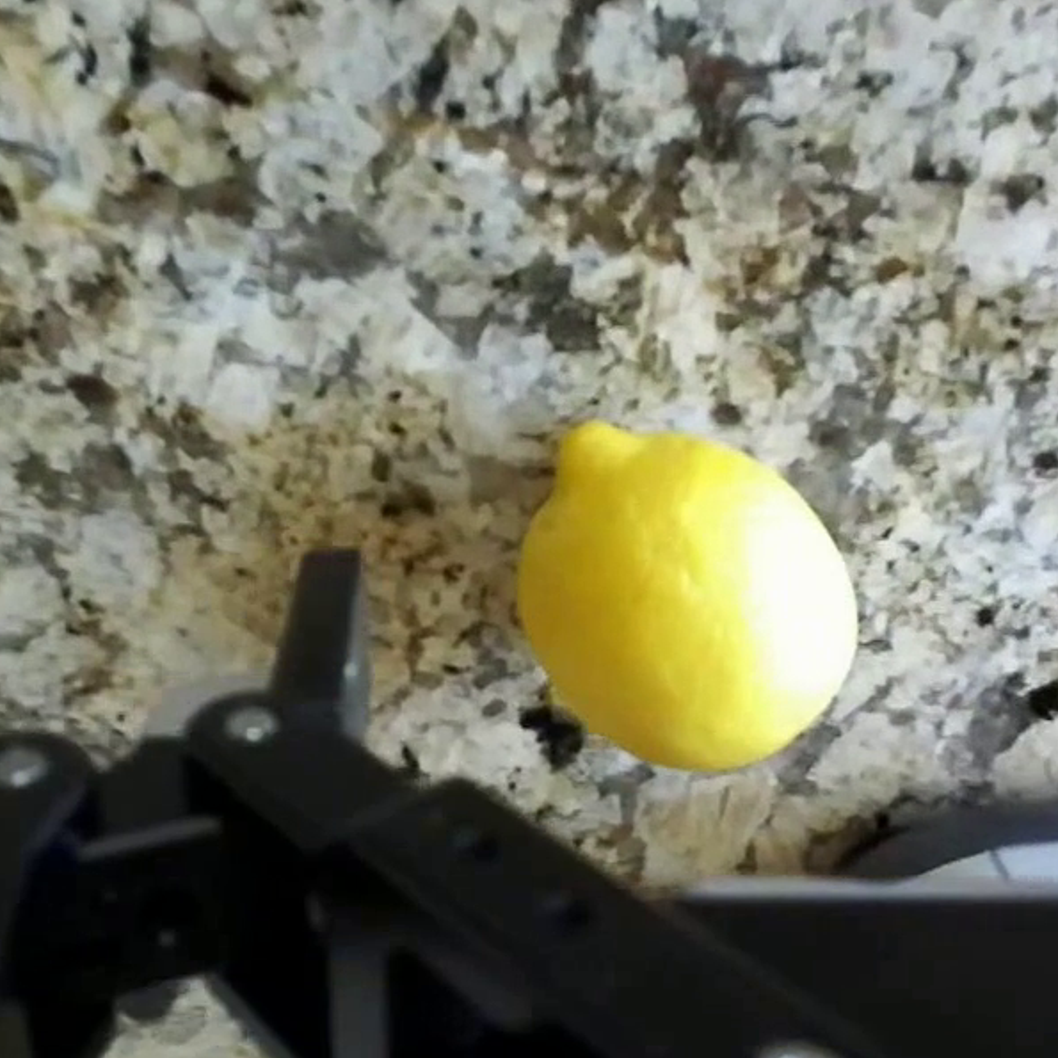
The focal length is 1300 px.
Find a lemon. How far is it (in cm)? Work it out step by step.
Position in the image: (683, 594)
Endpoints: (525, 542), (849, 666)
Size in the image = √((849 - 525)² + (666 - 542)²) = 347 px
True size ≈ 6.1 cm
Distance from the camera = focal length · true size / size in the image = 1300 · 6.1 / 347 = 22.9 cm
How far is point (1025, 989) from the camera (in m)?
0.087
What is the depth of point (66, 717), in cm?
28.6
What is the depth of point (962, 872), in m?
0.281
